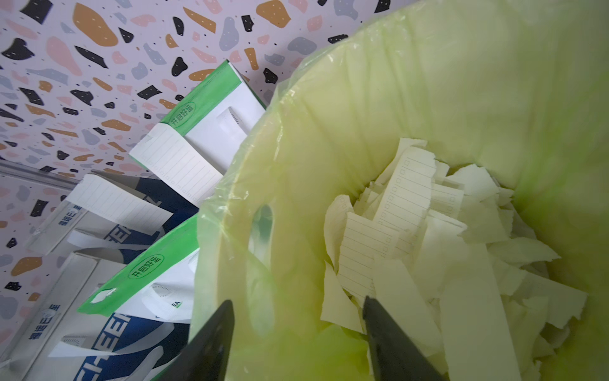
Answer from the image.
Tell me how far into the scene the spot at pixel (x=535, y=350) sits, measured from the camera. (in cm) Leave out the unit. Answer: 18.9
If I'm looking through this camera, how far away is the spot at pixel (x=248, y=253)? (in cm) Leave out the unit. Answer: 15.2
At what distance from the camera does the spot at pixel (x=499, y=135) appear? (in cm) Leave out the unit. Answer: 17.3
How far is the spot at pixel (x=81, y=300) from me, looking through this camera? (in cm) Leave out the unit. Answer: 30.5
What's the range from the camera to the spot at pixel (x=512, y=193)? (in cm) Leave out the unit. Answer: 22.1
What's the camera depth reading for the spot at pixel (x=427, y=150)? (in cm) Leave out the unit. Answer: 22.9
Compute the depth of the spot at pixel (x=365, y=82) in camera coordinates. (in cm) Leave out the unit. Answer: 16.3
